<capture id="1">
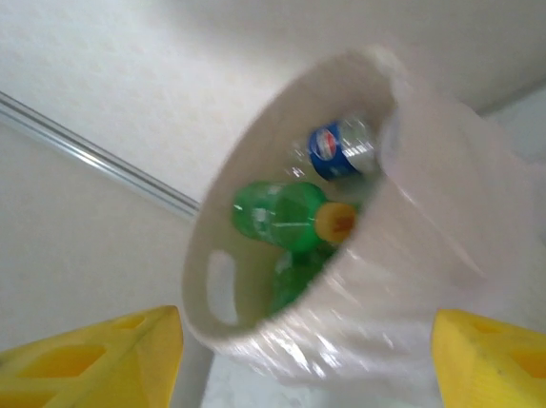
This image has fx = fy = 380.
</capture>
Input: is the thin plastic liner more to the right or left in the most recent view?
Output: right
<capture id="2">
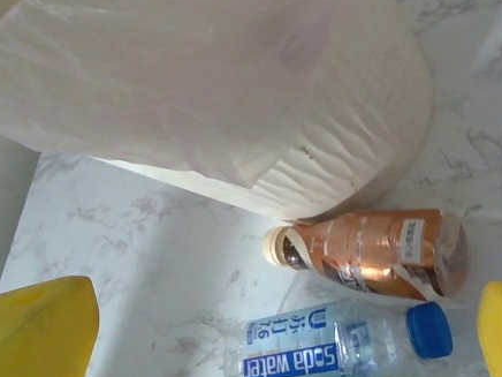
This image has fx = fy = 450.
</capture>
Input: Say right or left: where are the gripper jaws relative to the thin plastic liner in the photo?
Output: right
